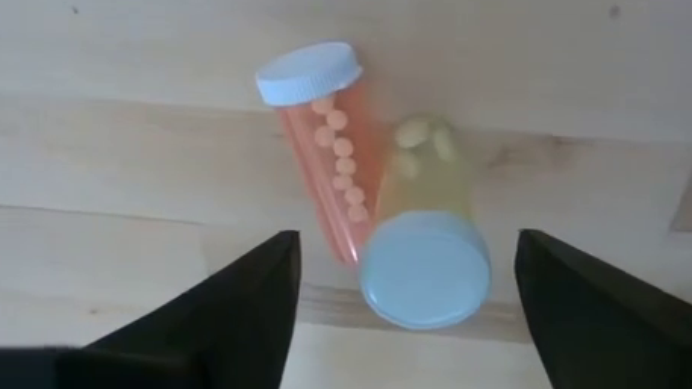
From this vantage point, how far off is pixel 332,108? 141 millimetres.
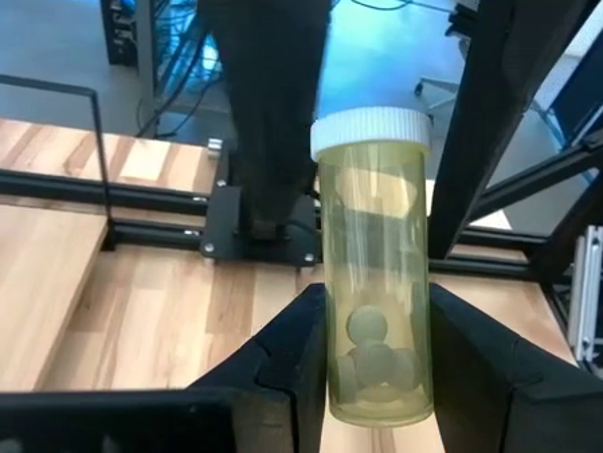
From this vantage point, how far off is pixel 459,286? 518 millimetres.
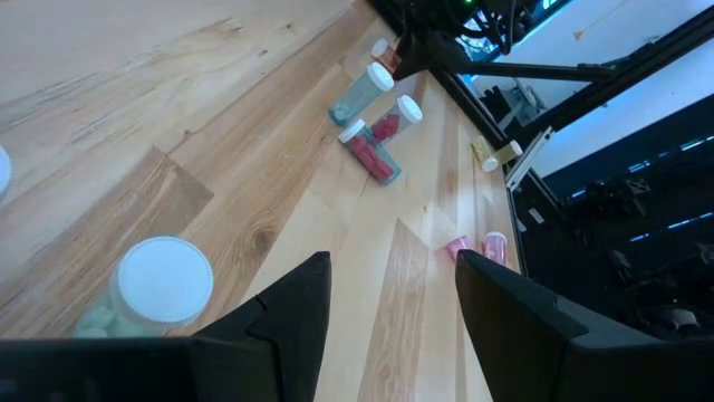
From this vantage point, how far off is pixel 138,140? 187 millimetres.
